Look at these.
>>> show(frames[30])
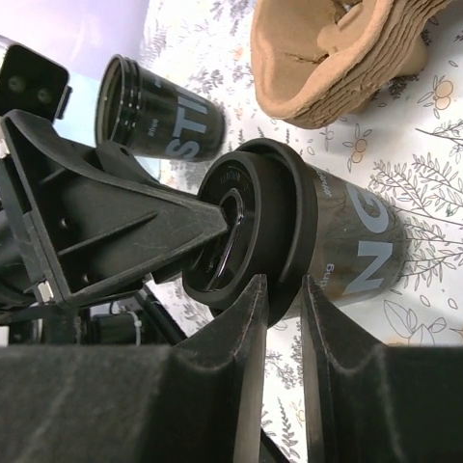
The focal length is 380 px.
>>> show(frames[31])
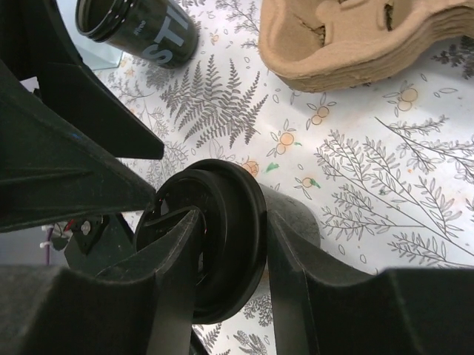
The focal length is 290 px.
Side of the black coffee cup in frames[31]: left.
